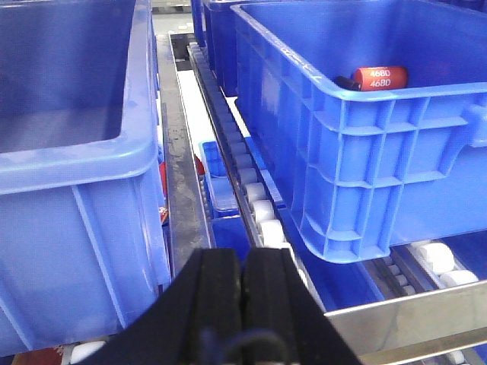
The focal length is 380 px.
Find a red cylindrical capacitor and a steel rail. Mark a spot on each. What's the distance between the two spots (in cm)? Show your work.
Red cylindrical capacitor: at (374, 78), depth ≈ 66.4 cm
Steel rail: at (403, 320), depth ≈ 29.9 cm
Offset in the image plane ≈ 29.8 cm
Depth offset = 66.4 − 29.9 = 36.5 cm
Distance = √(offset in the image plane² + depth offset²) = √(29.8² + 36.5²) = 47.1 cm
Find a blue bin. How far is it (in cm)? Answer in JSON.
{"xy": [358, 129], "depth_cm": 26.9}
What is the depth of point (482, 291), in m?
0.302
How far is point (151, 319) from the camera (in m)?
0.077
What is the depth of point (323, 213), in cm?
33.0
